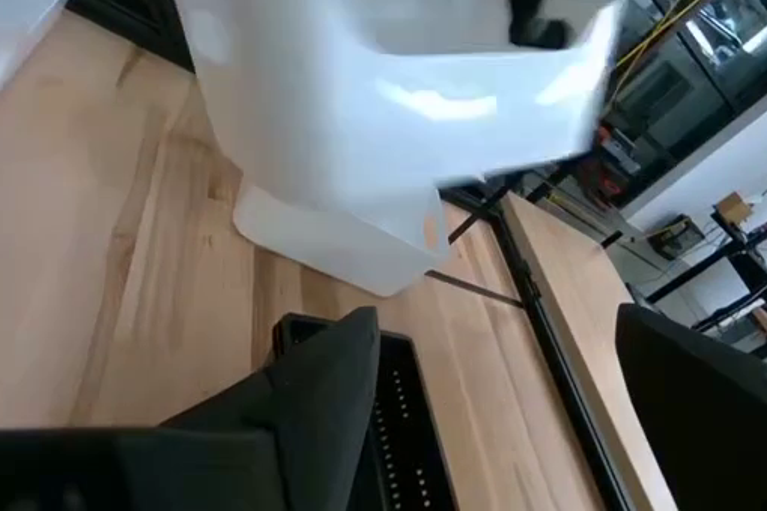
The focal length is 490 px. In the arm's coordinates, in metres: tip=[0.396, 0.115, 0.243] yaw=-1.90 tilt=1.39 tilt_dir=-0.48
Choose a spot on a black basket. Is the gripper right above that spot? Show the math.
Black basket: at (403, 474)
Where the gripper would land: below the image
Gap right in the image ≈ 0.124 m
Gap up in the image ≈ 0.111 m
Image right, in the arm's axes = (cos(yaw), sin(yaw)) = (cos(-1.90), sin(-1.90)) = (-0.323, -0.946)
Image up, in the arm's axes = (-sin(yaw), cos(yaw)) = (0.946, -0.323)
Move = gap right · image right + gap up · image up = 0.124 · (-0.323, -0.946) + 0.111 · (0.946, -0.323) = (0.065, -0.153) m
Target = tip + move = (0.396, 0.115) + (0.065, -0.153) = (0.461, -0.038) m
Length of the move = √(0.065² + (-0.153)²) = 0.166 m
Lined up (within 0.02 m)? 0.166 ≥ 0.02, so no
